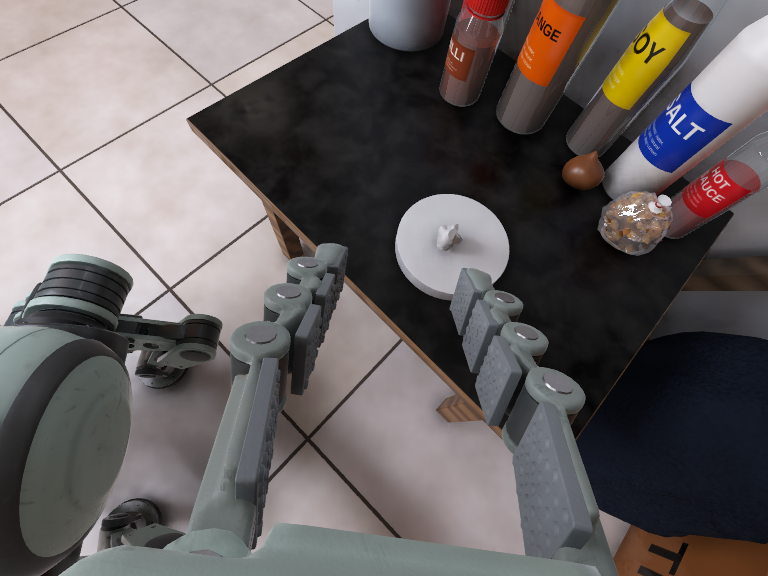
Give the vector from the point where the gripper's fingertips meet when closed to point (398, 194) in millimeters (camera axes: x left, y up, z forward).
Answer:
(-11, 122, 299)

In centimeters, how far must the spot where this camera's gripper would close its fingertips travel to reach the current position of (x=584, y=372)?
32.5

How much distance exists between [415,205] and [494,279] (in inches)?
4.95

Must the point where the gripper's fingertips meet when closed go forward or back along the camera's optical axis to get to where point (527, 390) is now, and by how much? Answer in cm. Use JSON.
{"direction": "back", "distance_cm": 5.4}

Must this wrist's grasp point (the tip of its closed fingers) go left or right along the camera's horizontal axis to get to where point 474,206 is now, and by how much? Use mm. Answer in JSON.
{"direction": "right", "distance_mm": 102}

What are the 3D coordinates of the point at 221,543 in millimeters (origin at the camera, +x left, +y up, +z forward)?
(23, -35, 49)

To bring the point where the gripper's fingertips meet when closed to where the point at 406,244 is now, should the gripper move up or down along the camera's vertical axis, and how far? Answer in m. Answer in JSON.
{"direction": "up", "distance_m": 0.053}

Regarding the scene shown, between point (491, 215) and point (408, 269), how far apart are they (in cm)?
12.6

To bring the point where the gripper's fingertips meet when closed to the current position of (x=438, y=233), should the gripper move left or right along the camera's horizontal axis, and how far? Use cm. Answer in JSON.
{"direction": "right", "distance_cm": 5.2}

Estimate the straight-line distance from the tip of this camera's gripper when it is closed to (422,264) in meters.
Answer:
0.25

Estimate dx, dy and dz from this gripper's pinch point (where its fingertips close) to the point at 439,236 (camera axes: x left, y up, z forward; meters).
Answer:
(-0.053, 0.060, 0.239)

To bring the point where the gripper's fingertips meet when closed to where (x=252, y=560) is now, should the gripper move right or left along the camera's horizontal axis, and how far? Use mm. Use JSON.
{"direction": "left", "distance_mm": 22}

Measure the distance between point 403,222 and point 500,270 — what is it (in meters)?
0.12

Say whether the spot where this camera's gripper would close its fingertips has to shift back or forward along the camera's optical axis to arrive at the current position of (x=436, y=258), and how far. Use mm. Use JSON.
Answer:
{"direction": "forward", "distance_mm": 247}

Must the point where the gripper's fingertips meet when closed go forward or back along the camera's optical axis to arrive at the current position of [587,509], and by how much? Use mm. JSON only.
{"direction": "back", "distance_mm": 84}

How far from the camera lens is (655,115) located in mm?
505

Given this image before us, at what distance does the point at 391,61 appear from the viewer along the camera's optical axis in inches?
21.17

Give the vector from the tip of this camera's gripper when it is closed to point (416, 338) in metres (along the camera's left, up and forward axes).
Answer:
(-0.028, -0.050, 0.232)

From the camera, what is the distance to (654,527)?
49.4 cm

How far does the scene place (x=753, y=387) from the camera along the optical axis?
38.8cm
